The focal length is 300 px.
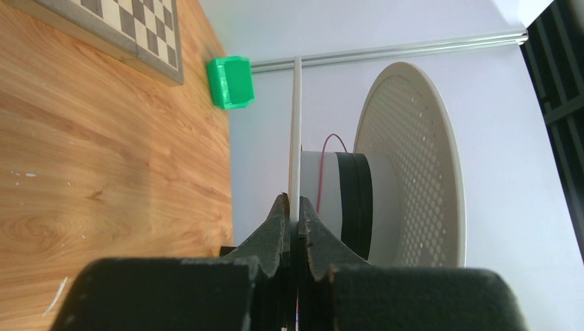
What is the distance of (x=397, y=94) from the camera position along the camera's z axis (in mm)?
224

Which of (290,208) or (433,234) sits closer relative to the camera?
(290,208)

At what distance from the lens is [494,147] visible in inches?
33.87

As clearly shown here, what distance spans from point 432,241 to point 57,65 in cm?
35.2

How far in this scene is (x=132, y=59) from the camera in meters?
0.376

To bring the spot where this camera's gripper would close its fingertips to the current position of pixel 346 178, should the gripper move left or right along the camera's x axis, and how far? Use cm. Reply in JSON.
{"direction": "right", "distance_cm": 3.8}

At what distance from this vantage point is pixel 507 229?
815 mm

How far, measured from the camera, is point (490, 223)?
822 millimetres

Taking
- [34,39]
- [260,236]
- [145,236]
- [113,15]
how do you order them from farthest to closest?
[145,236], [113,15], [34,39], [260,236]

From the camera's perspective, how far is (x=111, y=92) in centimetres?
35.3

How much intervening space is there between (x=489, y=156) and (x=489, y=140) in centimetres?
4.8

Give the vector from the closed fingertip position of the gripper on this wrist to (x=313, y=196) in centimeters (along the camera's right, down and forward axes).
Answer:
(1.3, 0.3, 7.3)

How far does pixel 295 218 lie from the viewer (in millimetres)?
110

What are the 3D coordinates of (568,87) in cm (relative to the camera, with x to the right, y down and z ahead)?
(184.9, -55.3, 200.9)

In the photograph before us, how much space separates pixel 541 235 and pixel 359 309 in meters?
1.033

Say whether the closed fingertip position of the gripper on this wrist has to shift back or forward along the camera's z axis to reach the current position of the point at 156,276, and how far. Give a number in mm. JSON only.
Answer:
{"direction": "back", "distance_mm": 117}

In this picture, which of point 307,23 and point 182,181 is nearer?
point 182,181

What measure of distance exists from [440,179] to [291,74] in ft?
2.867

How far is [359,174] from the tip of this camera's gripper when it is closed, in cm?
9.6

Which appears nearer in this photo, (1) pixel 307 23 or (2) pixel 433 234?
(2) pixel 433 234

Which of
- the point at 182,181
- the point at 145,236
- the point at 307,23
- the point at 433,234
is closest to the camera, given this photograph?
the point at 433,234

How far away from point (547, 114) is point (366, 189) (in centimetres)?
268.2

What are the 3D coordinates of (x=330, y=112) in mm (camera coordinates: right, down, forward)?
(103, -177, 939)

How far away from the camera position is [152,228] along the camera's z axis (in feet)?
1.359

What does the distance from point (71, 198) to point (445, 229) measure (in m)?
0.319

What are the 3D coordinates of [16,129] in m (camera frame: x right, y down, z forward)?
(-0.223, -0.031, 0.234)

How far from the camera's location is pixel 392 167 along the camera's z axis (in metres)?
0.232
